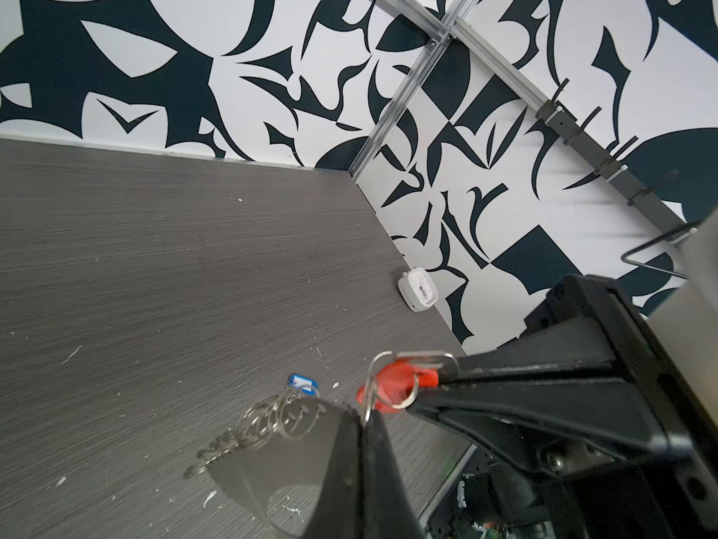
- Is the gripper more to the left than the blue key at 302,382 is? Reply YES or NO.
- NO.
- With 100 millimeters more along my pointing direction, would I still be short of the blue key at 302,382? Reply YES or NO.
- YES.
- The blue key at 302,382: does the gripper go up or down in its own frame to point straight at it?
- Down.
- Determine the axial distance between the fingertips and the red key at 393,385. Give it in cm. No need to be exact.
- Approximately 2 centimeters.
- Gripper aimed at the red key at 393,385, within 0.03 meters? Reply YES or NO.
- YES.
